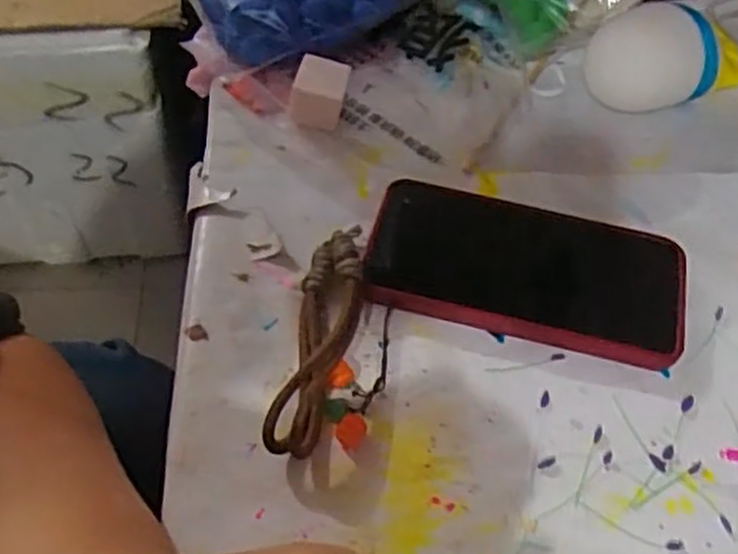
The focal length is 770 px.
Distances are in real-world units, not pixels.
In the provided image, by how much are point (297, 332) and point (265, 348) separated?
0.018m

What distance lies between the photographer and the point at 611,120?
1.665 ft

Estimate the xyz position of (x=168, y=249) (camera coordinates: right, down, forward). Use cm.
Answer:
(-27.0, -3.7, 104.6)

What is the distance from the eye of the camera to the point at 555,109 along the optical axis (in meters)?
0.507

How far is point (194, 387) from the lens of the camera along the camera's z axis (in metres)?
0.361

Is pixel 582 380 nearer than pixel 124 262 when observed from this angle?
Yes

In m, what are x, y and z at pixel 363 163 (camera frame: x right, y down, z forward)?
(-0.003, -0.068, 0.460)

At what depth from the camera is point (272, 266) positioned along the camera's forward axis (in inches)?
16.00

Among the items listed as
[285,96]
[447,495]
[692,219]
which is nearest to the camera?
[447,495]

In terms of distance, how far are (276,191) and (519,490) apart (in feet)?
0.693

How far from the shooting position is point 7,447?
271 mm

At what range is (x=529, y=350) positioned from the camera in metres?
0.388

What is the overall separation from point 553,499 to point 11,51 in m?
0.702

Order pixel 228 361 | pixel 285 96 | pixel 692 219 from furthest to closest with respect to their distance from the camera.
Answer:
1. pixel 285 96
2. pixel 692 219
3. pixel 228 361

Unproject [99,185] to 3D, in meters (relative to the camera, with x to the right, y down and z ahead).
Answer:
(-0.327, -0.111, 0.945)

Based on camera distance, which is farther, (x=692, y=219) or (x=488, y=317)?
(x=692, y=219)

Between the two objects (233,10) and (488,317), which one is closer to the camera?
(488,317)

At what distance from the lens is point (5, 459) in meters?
0.265

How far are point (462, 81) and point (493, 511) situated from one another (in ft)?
0.950

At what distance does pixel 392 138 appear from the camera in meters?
0.478

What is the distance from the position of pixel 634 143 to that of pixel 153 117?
57.9cm

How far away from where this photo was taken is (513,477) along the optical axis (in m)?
0.344

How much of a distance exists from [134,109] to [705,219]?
637 millimetres
